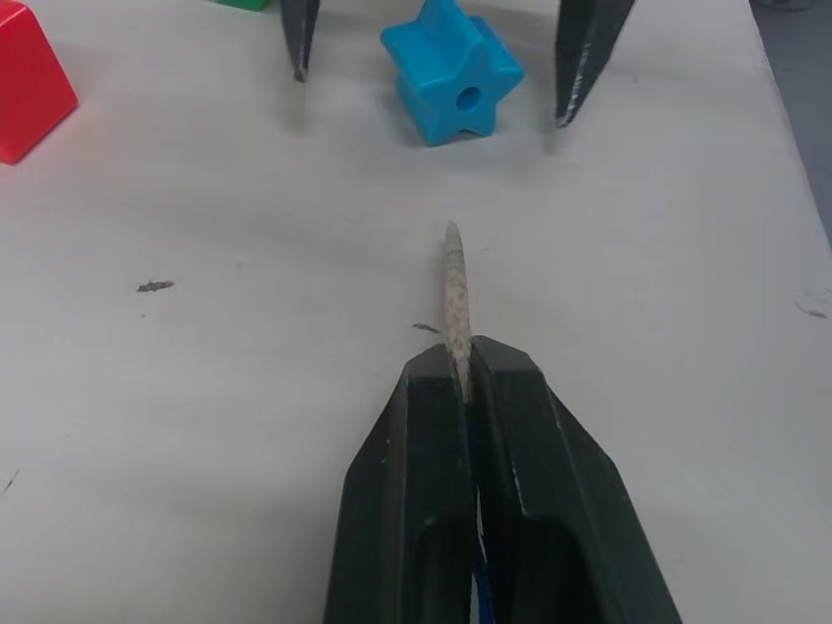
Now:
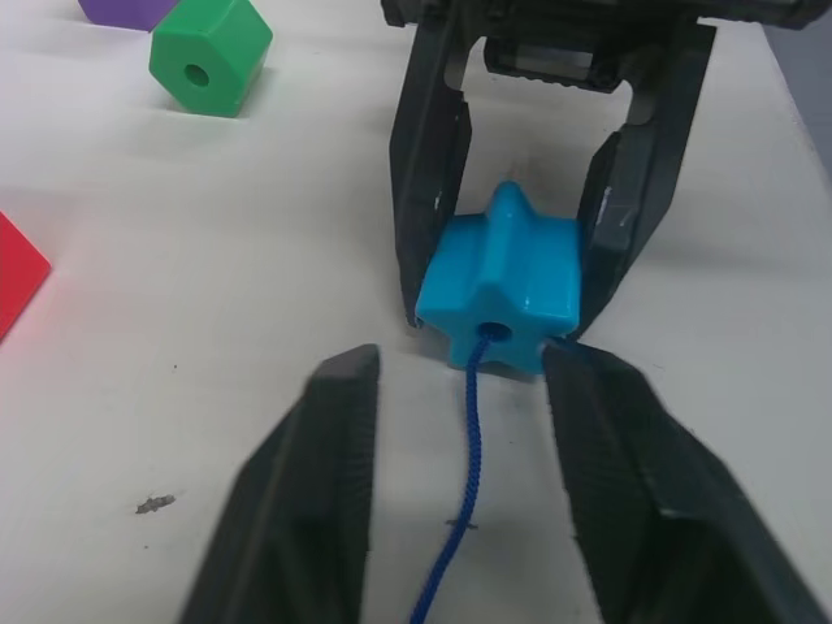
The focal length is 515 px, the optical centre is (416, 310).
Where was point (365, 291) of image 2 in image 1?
[367, 151]
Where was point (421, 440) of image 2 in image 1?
[402, 262]
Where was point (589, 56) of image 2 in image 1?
out of view
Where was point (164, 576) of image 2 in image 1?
[157, 338]
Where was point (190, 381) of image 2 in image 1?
[198, 200]
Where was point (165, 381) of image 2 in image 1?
[175, 198]
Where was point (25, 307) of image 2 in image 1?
[50, 130]
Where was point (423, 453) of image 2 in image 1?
[402, 272]
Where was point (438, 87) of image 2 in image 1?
out of view
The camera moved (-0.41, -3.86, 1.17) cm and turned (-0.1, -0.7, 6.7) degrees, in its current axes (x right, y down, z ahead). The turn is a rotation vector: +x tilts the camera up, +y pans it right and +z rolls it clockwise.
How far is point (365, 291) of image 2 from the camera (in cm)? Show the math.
Match in image 1: (367, 151)
Lens distortion: small
Without the rotation = (367, 151) rotated by (0.1, 0.7, -6.7) degrees = (355, 157)
Disparity in y = 157 - 291 = -134 px
Pixels from centre = 157 - 310 = -153 px
Depth = (focal length * move down - pixels from centre * move ahead) / disparity = (515 * (-3.86) - (-153) * 1.17) / (-134) = (-1987.9 - (-179.01)) / (-134) = -1808.89 / (-134) = 13.5 cm
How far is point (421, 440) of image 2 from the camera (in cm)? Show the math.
Match in image 1: (402, 262)
Lens distortion: small
Without the rotation = (402, 262) rotated by (0.1, 0.7, -6.7) degrees = (403, 263)
Disparity in y = 263 - 440 = -177 px
Pixels from centre = 263 - 310 = -47 px
Depth = (focal length * move down - pixels from centre * move ahead) / disparity = (515 * (-3.86) - (-47) * 1.17) / (-177) = (-1987.9 - (-54.99)) / (-177) = -1932.91 / (-177) = 10.9 cm
